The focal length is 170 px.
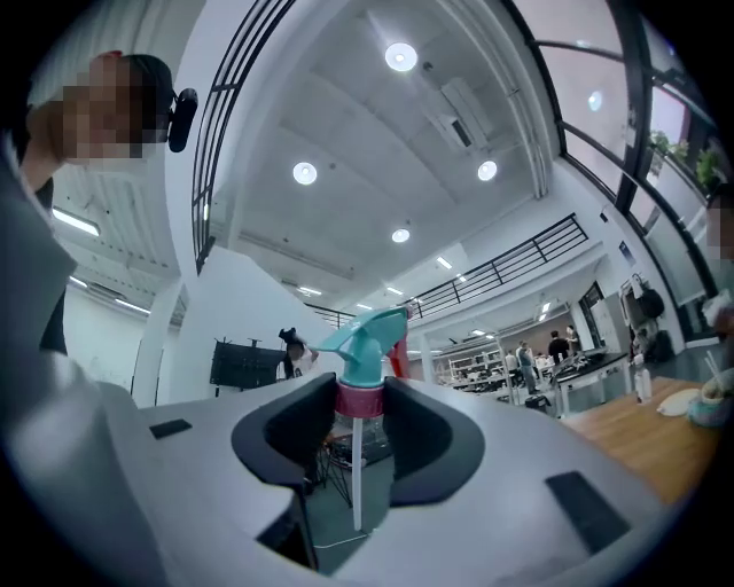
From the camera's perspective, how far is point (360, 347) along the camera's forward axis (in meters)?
0.10

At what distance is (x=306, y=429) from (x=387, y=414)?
45 millimetres

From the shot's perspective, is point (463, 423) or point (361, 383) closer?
point (463, 423)

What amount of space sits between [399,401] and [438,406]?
0.02 meters

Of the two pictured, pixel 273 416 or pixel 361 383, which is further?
pixel 361 383

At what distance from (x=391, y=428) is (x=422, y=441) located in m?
0.02

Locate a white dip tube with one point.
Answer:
(357,476)

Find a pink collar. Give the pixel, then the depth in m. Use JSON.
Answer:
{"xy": [359, 397], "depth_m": 0.088}

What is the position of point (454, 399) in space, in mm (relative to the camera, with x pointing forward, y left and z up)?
(64, -40, -48)

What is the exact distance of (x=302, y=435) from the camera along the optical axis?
0.06 m

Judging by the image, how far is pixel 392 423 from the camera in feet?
0.26

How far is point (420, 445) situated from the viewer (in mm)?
61

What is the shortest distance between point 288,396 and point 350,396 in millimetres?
36

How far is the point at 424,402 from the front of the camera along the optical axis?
65 millimetres

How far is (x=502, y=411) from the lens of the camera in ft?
0.16

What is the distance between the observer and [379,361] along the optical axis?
0.09 m

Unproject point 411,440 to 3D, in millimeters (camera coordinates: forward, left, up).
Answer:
(66, -23, -72)

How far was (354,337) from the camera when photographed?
96mm
